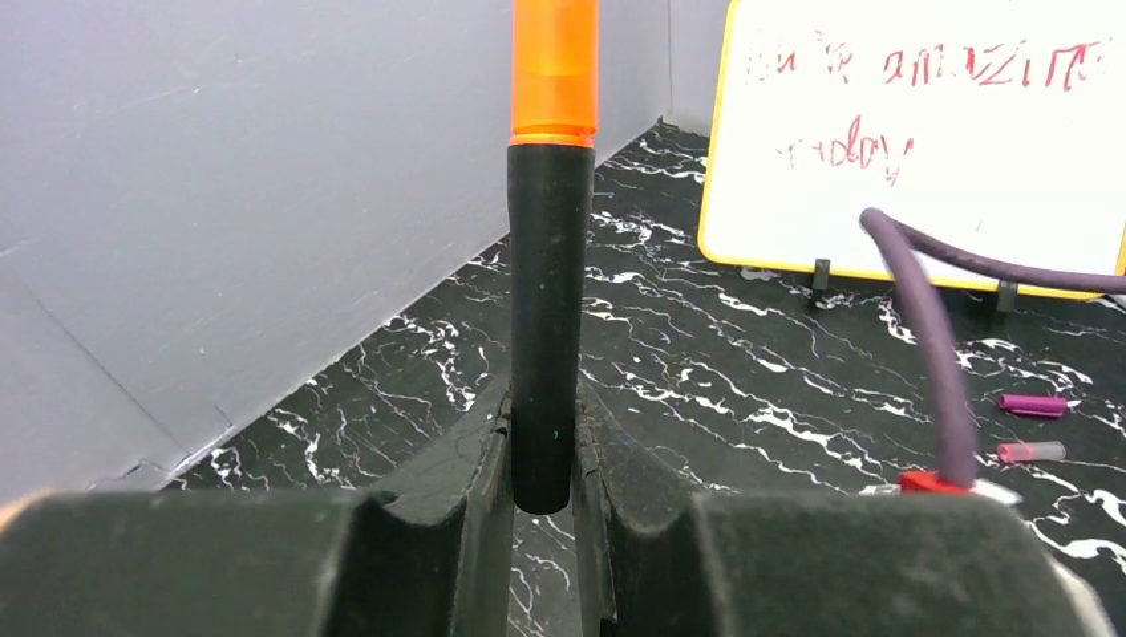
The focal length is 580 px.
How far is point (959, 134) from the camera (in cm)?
50.8
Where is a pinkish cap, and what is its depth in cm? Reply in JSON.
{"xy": [1032, 451], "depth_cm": 41.5}
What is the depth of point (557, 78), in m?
0.098
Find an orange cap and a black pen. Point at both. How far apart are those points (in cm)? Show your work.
Orange cap: pixel (555, 67), depth: about 9.8 cm
Black pen: pixel (551, 332), depth: about 11.1 cm
Difference across the image: about 4.5 cm
Depth difference = 11.1 - 9.8 = 1.3 cm
Total distance = sqrt(difference across the image^2 + depth difference^2) = sqrt(4.5^2 + 1.3^2) = 4.7 cm
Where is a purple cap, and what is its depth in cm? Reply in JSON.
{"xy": [1036, 404], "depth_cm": 44.1}
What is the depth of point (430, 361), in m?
0.578
